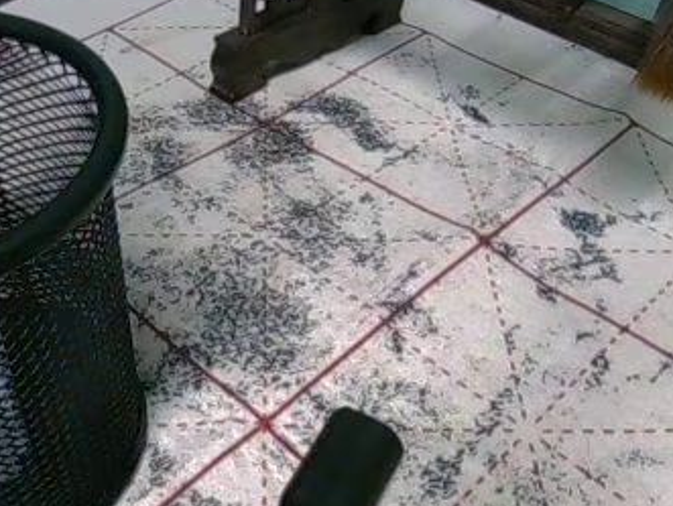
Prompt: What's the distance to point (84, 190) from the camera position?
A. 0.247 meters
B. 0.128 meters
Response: B

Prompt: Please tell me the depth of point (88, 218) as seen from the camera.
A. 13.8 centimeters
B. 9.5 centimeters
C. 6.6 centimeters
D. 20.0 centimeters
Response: A

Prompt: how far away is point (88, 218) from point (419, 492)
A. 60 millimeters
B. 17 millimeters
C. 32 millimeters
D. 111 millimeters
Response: D

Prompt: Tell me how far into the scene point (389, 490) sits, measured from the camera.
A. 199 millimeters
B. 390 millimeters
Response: A

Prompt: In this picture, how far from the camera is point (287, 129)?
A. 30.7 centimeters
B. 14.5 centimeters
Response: A

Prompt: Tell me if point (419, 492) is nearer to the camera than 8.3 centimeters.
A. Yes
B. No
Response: B

